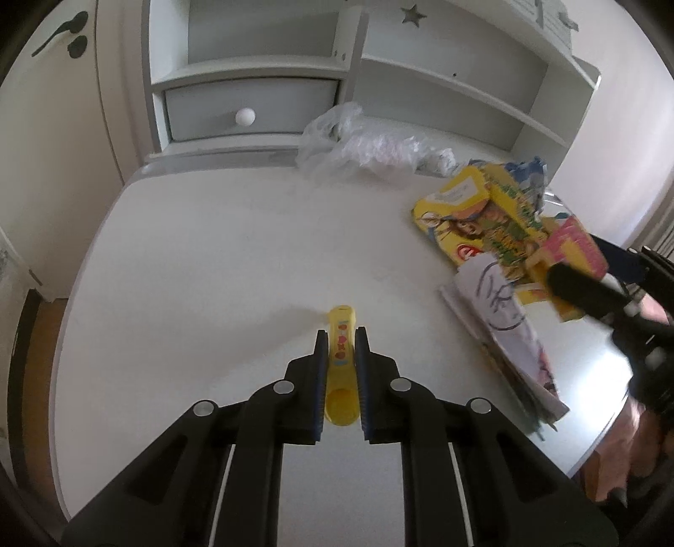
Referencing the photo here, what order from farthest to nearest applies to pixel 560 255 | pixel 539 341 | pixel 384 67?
pixel 384 67, pixel 539 341, pixel 560 255

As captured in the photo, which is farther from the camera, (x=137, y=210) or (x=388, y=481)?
(x=137, y=210)

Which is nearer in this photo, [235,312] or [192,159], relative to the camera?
[235,312]

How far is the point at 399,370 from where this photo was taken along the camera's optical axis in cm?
15.4

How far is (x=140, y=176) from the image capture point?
23.5 centimetres

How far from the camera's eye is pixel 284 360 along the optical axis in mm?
148

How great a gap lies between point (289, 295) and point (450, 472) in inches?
5.87

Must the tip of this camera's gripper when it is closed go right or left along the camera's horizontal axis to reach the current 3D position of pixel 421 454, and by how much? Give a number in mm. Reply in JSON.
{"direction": "right", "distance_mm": 21}

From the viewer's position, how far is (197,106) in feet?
0.825

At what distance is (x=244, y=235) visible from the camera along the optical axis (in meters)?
0.201

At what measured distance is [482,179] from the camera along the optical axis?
20.2cm

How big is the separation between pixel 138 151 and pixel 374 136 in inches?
20.06

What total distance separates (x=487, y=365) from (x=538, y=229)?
0.127 metres

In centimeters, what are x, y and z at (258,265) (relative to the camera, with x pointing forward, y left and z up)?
(18.6, 5.9, 0.6)

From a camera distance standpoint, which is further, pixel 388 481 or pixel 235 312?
pixel 235 312

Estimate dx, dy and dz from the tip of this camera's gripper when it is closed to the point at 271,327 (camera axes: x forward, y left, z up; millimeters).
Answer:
(29, 42, 0)

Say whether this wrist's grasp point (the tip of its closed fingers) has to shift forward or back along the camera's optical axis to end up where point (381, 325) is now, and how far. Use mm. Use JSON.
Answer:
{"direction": "forward", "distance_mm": 41}

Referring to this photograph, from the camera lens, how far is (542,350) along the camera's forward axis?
14.8 centimetres

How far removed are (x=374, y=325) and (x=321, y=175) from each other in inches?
7.02

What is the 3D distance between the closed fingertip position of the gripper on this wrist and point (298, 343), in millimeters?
36

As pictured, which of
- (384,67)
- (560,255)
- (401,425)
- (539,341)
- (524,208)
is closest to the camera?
(401,425)

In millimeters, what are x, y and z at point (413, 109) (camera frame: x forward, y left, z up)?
(425, -150, 326)

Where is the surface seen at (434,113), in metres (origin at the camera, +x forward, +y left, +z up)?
(0.436, -0.199, 0.330)

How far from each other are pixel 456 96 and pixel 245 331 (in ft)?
1.843

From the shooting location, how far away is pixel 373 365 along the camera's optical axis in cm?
9.0

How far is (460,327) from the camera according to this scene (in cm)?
18.0

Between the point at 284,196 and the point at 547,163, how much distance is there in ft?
1.967
